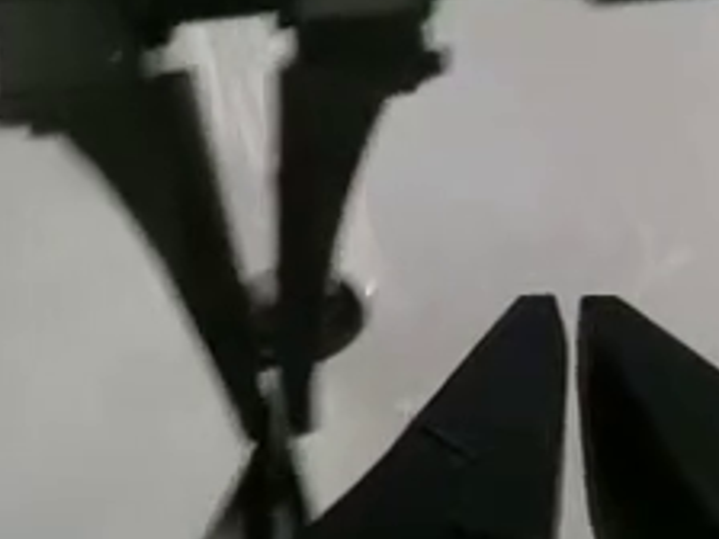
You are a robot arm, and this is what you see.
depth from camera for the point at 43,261 440 millimeters
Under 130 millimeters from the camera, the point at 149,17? no
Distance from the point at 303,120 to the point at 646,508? 123 millimeters
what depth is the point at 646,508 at 78 millimeters
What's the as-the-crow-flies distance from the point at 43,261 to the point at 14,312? 24 millimeters
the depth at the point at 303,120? 188 millimeters
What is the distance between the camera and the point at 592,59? 381 millimeters
